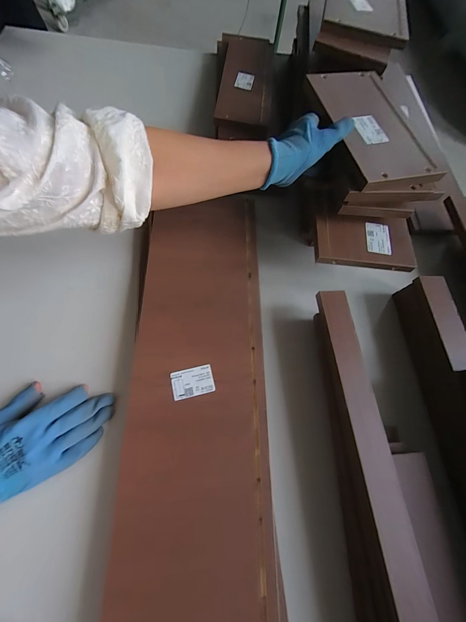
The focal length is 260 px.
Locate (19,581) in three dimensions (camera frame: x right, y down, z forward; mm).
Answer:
(-255, 322, 314)

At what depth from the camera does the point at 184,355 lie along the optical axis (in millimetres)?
409

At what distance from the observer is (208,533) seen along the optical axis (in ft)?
1.095

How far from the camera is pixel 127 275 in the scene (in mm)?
506

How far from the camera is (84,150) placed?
0.776ft

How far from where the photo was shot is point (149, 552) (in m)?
0.323

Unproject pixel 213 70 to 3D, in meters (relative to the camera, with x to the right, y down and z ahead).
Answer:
(-0.062, -0.741, 0.814)

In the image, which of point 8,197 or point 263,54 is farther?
point 263,54

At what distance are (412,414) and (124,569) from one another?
0.520 metres

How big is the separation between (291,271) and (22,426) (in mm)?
492

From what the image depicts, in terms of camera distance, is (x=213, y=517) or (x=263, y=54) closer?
(x=213, y=517)

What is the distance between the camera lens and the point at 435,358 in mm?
502

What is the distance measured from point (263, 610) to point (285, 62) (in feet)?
3.922

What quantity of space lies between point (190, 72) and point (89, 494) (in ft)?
3.652

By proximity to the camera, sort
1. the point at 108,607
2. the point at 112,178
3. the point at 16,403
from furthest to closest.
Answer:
the point at 16,403 > the point at 108,607 > the point at 112,178

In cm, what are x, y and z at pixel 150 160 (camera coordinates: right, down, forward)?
(-8.4, -15.2, 26.6)

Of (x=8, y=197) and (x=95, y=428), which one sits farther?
(x=95, y=428)

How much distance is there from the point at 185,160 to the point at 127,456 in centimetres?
39.2

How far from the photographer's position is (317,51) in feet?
1.828

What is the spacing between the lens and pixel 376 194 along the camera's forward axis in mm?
394

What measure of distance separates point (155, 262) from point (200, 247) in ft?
0.284

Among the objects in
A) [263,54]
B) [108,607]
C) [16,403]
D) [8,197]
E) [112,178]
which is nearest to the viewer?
[8,197]

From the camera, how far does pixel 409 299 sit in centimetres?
50.7
